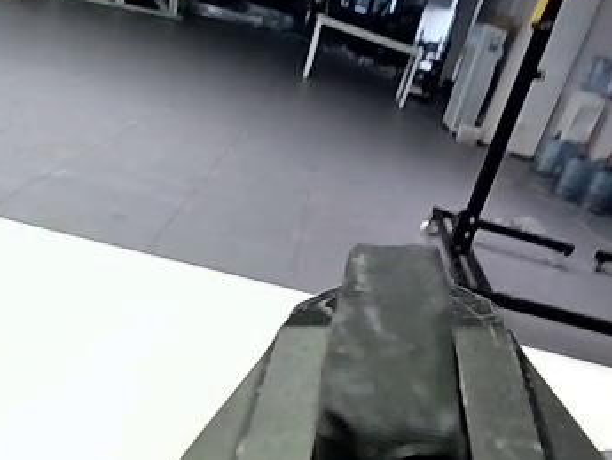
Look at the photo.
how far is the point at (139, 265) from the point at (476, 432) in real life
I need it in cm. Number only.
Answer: 38.0
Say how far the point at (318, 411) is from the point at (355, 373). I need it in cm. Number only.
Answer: 0.6
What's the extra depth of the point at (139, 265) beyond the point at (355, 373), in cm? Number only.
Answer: 35.1
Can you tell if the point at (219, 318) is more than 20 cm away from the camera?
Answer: yes
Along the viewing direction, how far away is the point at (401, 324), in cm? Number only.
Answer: 7.0
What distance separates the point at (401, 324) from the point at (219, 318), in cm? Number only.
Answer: 31.4
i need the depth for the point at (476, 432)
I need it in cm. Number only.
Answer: 6.0
